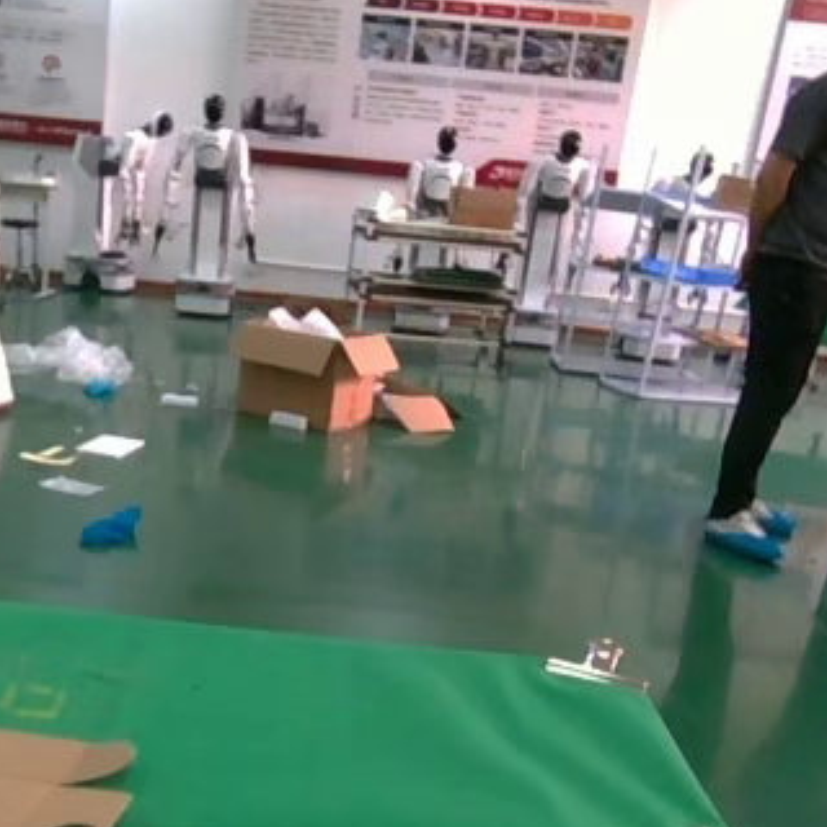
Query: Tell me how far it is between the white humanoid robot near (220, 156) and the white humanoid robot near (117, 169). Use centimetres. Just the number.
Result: 64.9
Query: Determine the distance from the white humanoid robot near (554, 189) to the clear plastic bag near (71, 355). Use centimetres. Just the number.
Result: 289.9
